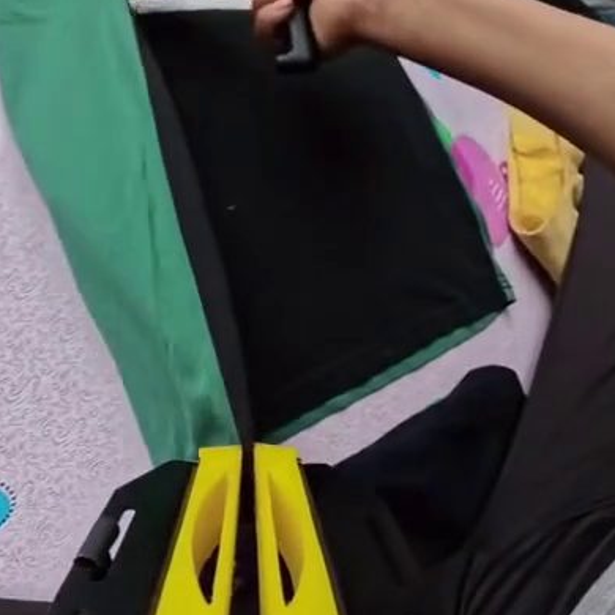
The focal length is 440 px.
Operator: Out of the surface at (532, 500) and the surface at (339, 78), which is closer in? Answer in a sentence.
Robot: The surface at (532, 500) is closer to the camera.
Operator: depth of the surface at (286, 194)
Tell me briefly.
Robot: Depth: 0.329 metres.
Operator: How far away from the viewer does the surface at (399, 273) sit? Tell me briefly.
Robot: About 0.373 metres from the camera.
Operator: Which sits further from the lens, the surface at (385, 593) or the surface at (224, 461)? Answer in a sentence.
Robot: The surface at (224, 461) is more distant.
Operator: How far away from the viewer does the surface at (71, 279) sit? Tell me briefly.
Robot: Depth: 0.237 metres.
